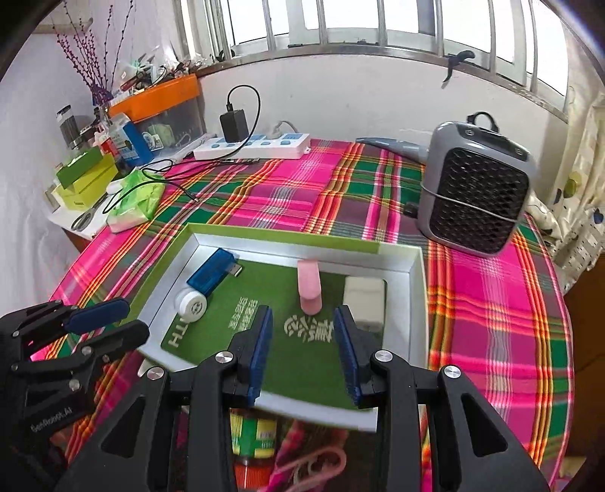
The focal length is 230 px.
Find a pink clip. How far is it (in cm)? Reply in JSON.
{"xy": [309, 286], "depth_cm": 18.0}
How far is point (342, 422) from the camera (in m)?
0.128
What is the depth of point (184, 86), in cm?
45.4
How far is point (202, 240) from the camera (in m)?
0.253
